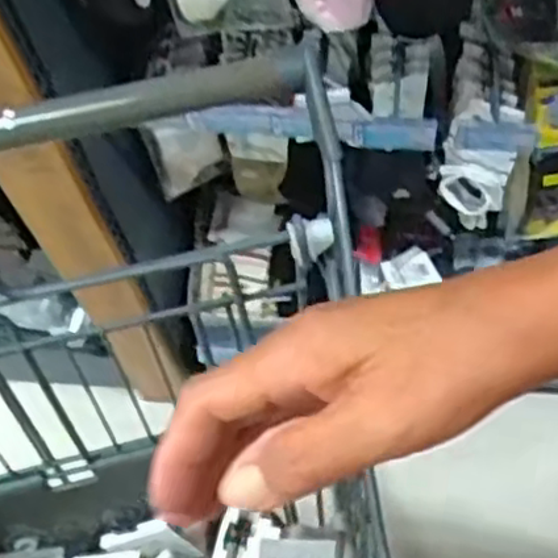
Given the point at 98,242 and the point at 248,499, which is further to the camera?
the point at 98,242

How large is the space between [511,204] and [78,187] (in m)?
0.53

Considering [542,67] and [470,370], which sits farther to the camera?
[542,67]

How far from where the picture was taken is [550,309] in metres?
0.27

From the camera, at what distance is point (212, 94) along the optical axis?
578 mm

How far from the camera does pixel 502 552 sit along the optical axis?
119.1 centimetres

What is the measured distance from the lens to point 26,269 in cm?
113.0

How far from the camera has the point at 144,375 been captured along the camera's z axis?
137.7 centimetres

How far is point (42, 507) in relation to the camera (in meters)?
0.70

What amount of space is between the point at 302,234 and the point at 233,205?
0.69 m

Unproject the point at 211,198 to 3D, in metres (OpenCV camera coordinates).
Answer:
(-0.096, -0.117, 1.240)

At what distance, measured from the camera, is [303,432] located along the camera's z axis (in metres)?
0.27

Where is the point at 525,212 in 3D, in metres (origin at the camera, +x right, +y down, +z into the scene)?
(0.325, -0.087, 1.048)

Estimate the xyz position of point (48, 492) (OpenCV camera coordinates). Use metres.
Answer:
(-0.191, 0.180, 0.695)

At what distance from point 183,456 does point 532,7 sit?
0.65m

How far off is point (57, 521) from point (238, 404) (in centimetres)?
49.3

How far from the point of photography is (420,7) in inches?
31.40

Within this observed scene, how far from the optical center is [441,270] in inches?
50.62

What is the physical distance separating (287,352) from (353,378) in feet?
0.08

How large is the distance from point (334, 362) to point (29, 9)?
22.87 inches
